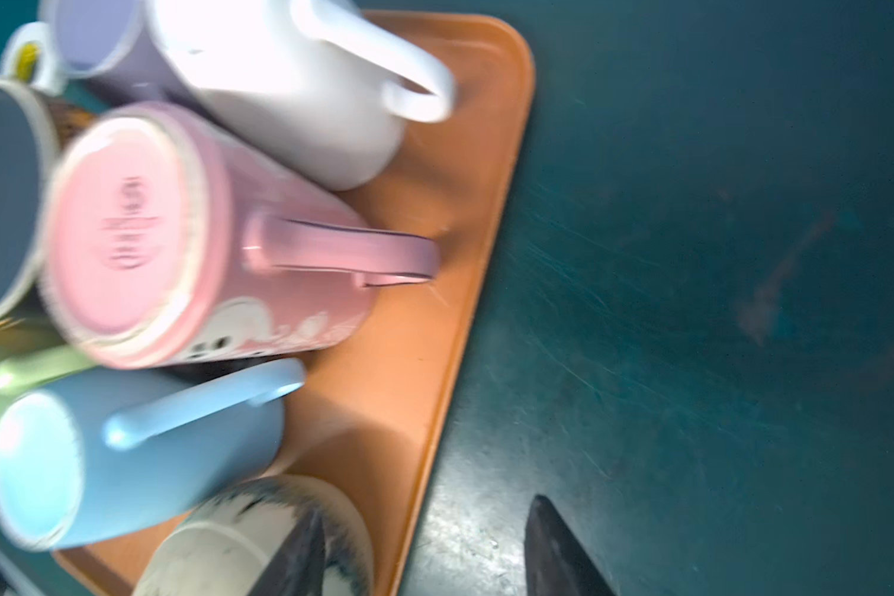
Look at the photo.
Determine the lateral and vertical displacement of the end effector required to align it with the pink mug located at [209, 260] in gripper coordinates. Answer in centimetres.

You'd move 6.2 cm to the left and 4.5 cm up.

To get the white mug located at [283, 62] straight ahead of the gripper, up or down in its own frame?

Go up.

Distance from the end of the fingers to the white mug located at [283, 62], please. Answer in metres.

Estimated at 0.159 m.

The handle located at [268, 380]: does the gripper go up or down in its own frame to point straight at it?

To aim directly at the handle located at [268, 380], the end effector must shift, in its own frame, down.

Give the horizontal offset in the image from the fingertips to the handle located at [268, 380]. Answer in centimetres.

About 6.9 cm to the left, I think.

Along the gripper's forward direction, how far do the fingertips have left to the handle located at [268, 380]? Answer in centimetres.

About 9.7 cm along the axis.

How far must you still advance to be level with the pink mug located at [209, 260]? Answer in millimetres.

It's 53 mm.

